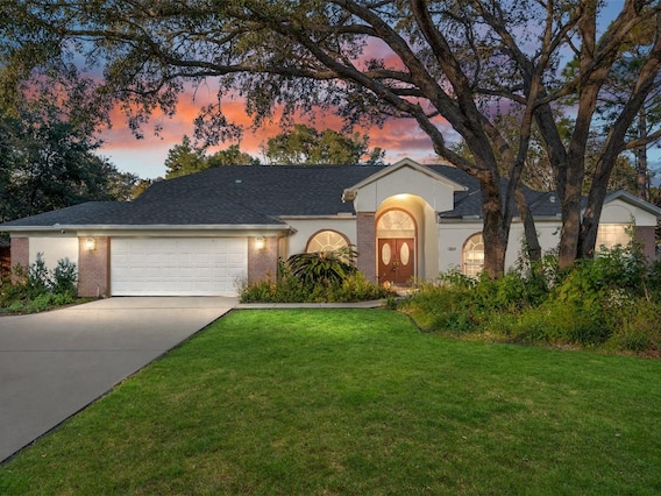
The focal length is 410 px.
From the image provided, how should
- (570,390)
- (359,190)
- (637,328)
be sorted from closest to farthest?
1. (570,390)
2. (637,328)
3. (359,190)

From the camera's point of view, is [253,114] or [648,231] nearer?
[253,114]

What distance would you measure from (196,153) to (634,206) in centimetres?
2722

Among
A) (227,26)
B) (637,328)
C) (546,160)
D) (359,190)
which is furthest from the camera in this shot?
(546,160)

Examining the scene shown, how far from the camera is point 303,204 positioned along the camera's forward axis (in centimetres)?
1659

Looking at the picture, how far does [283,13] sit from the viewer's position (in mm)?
7442

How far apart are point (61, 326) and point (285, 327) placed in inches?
204

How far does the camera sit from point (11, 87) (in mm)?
8057

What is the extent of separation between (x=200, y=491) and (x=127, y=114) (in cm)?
1011

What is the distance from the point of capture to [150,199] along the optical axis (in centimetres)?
1719

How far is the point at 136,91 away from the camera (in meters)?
10.2

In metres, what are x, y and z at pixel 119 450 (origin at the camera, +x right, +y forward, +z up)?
(-1.84, 3.58, -1.76)

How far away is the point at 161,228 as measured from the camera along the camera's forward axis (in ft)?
45.4

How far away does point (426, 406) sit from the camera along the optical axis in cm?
452

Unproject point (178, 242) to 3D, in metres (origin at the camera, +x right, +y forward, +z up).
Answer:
(-5.30, 14.32, 0.18)

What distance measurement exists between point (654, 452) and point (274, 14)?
8.05 m

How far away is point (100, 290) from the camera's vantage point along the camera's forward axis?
46.2ft

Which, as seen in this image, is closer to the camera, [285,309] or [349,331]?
[349,331]

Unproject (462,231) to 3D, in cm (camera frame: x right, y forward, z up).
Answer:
(490, 1529, 63)

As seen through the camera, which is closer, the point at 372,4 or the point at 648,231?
the point at 372,4

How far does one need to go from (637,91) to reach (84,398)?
38.7ft

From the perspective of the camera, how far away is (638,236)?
49.7 feet

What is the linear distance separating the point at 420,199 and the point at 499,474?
13.6m
